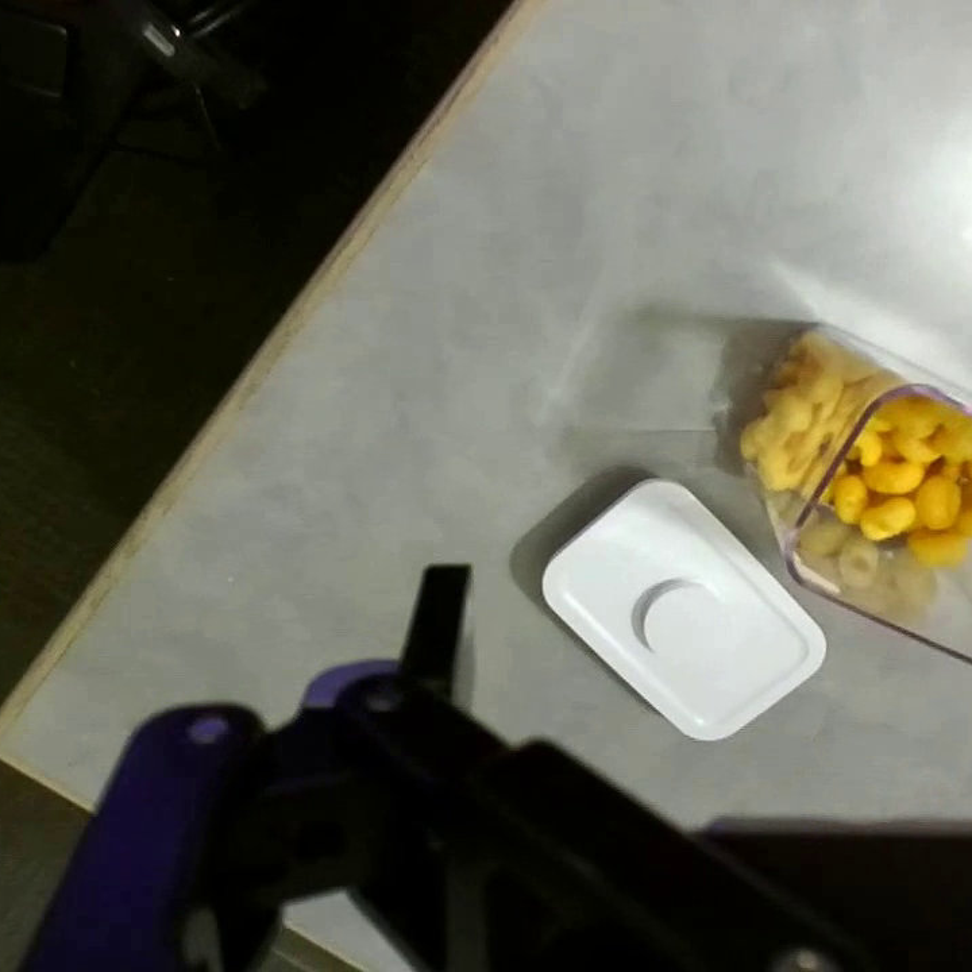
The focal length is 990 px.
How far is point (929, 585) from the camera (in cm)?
50.9
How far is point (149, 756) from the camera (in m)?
0.102
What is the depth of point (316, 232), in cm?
126.5
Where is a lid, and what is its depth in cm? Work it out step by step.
Position in the image: (662, 591)
Edge pixels: (620, 675), (747, 552)
Size in pixels = sqrt((747 - 620)**2 + (675 - 552)**2) = 177 px
Actual size ~ 10.5 cm
Distance = focal length * actual size / size in pixels = 990 * 10.5 / 177 = 58.7 cm
